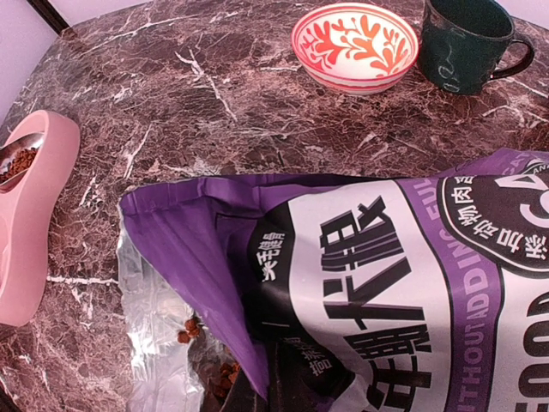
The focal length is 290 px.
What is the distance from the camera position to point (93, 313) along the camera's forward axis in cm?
25.1

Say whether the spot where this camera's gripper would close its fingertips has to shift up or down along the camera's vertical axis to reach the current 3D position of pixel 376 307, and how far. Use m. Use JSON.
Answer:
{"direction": "up", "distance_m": 0.025}

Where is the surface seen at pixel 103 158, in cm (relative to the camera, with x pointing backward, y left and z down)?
(-31.5, 19.7, -5.8)

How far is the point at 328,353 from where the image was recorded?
9.1 centimetres

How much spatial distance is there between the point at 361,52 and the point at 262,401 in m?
0.305

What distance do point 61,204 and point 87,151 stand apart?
0.250ft

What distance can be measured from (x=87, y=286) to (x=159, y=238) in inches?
9.31

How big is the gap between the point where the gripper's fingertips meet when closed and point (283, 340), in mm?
8

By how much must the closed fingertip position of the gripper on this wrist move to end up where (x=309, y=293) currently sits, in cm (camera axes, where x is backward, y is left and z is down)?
(1.1, -1.2, -2.7)

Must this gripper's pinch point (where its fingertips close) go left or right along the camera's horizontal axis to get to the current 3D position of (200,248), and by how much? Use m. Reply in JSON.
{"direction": "left", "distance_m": 0.022}

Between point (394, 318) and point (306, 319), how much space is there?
1.02 inches

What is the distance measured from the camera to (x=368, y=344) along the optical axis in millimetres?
78

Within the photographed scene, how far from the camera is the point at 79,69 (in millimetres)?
414

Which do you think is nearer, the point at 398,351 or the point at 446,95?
the point at 398,351

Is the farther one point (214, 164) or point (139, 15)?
point (139, 15)

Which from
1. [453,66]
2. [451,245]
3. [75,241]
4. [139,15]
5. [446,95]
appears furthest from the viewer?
[139,15]

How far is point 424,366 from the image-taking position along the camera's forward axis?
0.070 meters

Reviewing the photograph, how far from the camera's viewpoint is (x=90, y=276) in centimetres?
26.5

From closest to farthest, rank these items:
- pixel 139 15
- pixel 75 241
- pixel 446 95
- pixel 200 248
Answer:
pixel 200 248 < pixel 446 95 < pixel 75 241 < pixel 139 15

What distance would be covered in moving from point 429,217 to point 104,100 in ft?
1.381

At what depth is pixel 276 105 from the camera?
0.283 metres

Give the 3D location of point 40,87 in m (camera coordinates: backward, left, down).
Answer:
(-0.440, 0.457, -0.240)

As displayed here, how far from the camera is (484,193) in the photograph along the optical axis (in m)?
0.081

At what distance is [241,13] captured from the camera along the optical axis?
0.355 m

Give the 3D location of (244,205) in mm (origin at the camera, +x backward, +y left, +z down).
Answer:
(-122, 9, 0)

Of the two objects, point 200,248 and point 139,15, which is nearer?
point 200,248

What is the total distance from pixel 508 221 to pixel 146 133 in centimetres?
33.4
